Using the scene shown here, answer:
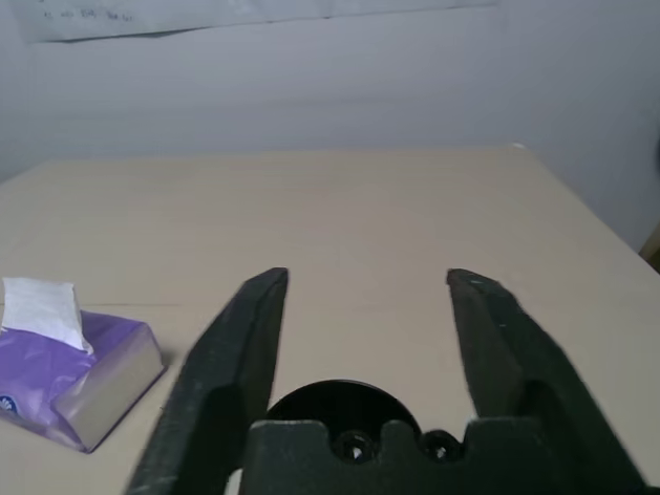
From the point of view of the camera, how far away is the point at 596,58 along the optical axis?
1161 mm

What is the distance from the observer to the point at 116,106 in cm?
128.6

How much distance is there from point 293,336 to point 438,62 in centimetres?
103.6

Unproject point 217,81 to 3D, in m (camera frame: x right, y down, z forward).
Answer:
(-0.337, -0.501, 1.231)

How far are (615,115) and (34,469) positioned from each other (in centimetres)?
154.2

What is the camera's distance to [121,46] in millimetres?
1190

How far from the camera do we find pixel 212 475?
0.07 meters

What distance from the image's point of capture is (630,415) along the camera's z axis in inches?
13.01

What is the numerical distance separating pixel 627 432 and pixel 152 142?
140.2 centimetres

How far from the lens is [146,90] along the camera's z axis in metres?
1.26

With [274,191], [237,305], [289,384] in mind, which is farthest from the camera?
[274,191]

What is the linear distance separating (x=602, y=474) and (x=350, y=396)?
16.9 cm

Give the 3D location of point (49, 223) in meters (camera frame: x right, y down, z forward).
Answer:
(-0.496, -0.042, 0.719)

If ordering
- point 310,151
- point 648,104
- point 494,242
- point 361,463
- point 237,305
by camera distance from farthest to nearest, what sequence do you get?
point 648,104, point 310,151, point 494,242, point 237,305, point 361,463

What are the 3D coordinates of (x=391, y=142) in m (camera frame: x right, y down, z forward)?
(0.196, -0.336, 1.315)

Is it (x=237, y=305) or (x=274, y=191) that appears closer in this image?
(x=237, y=305)

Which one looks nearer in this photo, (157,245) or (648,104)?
(157,245)

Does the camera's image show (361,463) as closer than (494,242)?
Yes

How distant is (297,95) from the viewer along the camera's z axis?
1.25 m

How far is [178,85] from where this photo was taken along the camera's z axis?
4.079ft

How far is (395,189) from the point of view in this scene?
75.9 cm

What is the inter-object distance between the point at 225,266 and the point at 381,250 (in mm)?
215

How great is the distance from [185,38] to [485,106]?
0.90 metres
